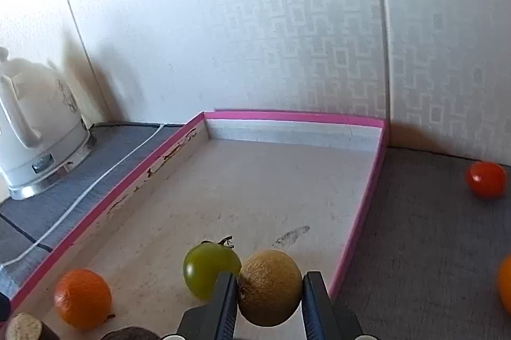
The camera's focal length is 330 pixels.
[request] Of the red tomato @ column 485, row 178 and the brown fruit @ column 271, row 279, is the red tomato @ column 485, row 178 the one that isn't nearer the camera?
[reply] yes
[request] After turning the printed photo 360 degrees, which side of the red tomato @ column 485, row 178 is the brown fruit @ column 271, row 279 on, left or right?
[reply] left
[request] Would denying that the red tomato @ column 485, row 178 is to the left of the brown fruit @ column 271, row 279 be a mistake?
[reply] no
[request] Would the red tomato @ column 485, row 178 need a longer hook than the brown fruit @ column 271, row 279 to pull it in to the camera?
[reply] yes
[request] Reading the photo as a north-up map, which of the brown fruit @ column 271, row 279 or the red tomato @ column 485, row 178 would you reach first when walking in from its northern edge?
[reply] the red tomato
